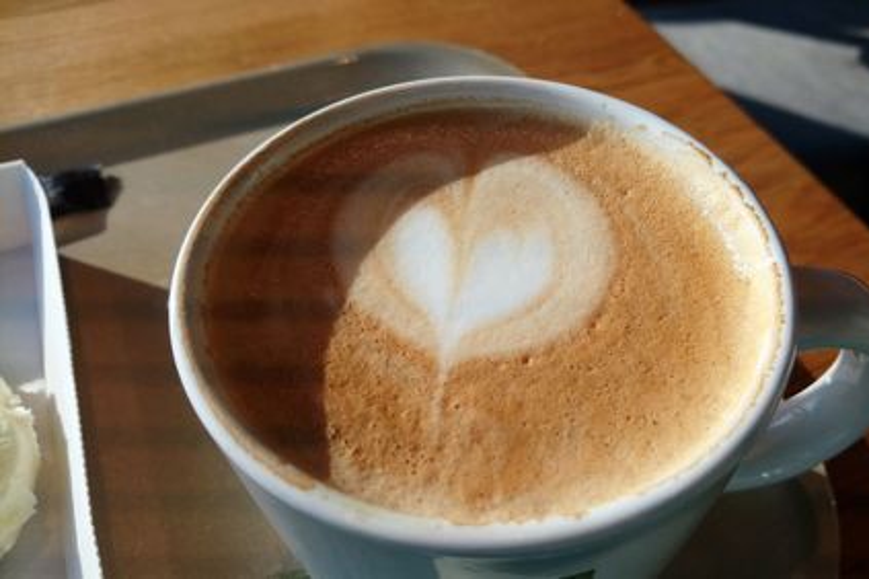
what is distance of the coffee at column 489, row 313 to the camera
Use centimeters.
23.0 centimeters or so.
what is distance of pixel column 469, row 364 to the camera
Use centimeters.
22.2 centimeters or so.
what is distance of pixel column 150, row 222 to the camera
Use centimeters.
29.8 centimeters or so.
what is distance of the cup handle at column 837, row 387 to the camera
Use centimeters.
23.7 centimeters or so.
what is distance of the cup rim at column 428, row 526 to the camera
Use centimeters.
19.7 centimeters or so.
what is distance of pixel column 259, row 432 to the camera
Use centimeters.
21.0 centimeters or so.
